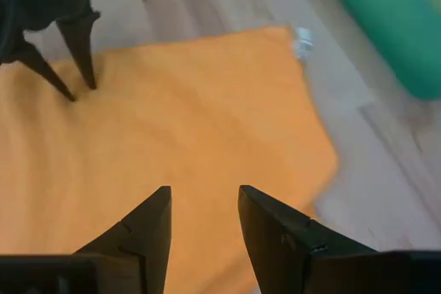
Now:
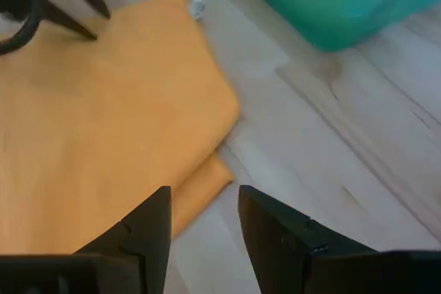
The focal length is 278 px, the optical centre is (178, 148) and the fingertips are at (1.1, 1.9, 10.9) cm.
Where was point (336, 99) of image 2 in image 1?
[419, 150]
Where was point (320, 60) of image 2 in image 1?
[410, 106]
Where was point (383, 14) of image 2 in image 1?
out of view
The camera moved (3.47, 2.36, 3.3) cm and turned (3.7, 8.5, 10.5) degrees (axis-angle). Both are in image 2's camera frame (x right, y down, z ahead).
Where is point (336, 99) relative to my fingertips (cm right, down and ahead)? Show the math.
In image 1: (419, 150)
Lens distortion: small
Without the rotation = (419, 150) rotated by (-3.7, -8.5, -10.5) degrees = (353, 131)
Disparity in y = 131 − 99 = 32 px
Pixels from centre = 131 − 148 = -17 px
Depth = (focal length × move down − pixels from centre × move ahead) ÷ disparity = (278 × 2.36 − (-17) × 3.3) ÷ 32 = (656.08 − (-56.1)) ÷ 32 = 712.18 ÷ 32 = 22.3 cm
Right of the camera ≈ 12.9 cm
Down from the camera ≈ -4.0 cm
Offset = (right, down, depth) − fingertips = (12.9, -4.0, 22.3) − (1.1, 1.9, 10.9) = (11.8, -5.9, 11.4) cm
Is that point where the fingertips would close? no
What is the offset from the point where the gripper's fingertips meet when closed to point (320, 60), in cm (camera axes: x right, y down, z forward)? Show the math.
In image 1: (410, 106)
Lens distortion: small
Without the rotation = (410, 106) rotated by (-3.7, -8.5, -10.5) degrees = (337, 94)
Disparity in y = 94 − 60 = 34 px
Pixels from centre = 94 − 148 = -54 px
Depth = (focal length × move down − pixels from centre × move ahead) ÷ disparity = (278 × 2.36 − (-54) × 3.3) ÷ 34 = (656.08 − (-178.2)) ÷ 34 = 834.28 ÷ 34 = 24.5 cm
Right of the camera ≈ 12.6 cm
Down from the camera ≈ -7.9 cm
Offset = (right, down, depth) − fingertips = (12.6, -7.9, 24.5) − (1.1, 1.9, 10.9) = (11.5, -9.8, 13.6) cm
Is that point where the fingertips would close? no
